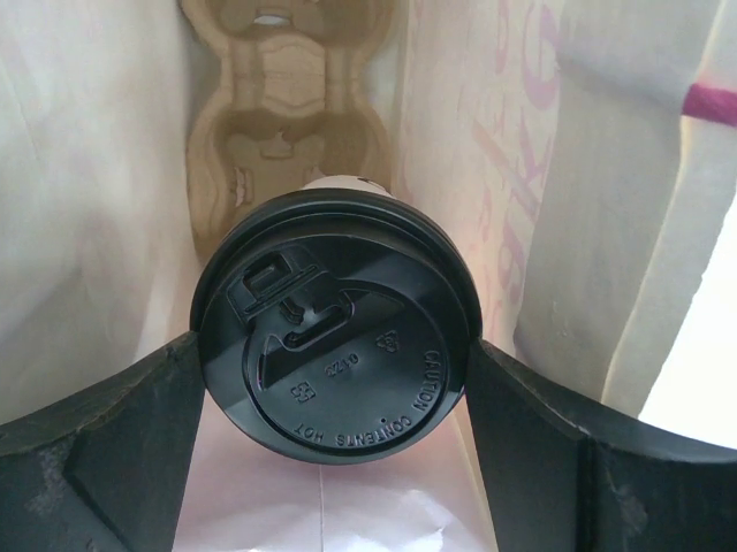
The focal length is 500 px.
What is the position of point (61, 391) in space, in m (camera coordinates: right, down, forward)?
(-0.079, 0.030, 0.124)

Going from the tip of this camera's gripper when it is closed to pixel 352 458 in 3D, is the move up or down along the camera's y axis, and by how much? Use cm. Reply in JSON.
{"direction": "down", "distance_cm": 3.4}

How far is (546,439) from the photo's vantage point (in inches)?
3.41

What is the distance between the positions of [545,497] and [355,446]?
7.1 centimetres

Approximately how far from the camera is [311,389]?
0.14 meters

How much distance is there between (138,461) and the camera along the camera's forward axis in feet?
0.30

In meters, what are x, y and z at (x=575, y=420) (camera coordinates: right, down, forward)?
(0.034, 0.024, 0.083)

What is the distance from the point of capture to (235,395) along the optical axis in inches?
5.59

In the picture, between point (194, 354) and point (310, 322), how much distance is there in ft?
0.10

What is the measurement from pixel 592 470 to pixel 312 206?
0.09 meters

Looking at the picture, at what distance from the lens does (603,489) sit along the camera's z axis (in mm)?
68

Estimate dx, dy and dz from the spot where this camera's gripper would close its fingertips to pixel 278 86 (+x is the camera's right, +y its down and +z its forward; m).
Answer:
(-0.035, -0.115, 0.101)

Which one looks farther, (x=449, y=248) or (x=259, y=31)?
(x=259, y=31)

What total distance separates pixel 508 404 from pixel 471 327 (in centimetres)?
3.4

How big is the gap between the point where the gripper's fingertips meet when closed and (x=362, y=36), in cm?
17.2

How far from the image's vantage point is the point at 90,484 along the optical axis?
0.244ft

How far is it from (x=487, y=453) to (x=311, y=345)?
5.3cm

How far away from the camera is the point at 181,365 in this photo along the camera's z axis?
0.12m

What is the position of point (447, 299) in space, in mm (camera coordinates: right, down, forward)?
(21, 6, 133)

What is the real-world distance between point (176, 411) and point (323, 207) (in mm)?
63

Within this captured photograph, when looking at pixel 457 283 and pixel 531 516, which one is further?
pixel 457 283

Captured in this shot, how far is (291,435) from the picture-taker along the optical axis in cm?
14.7

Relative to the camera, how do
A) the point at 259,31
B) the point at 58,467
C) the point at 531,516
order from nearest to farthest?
the point at 58,467 → the point at 531,516 → the point at 259,31

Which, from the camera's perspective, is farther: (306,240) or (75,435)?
(306,240)

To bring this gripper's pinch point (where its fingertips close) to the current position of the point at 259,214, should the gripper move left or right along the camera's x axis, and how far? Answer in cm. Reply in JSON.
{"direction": "left", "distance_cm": 2.0}

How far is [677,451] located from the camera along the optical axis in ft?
0.20

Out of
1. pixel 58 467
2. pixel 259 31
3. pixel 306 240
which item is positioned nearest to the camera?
pixel 58 467
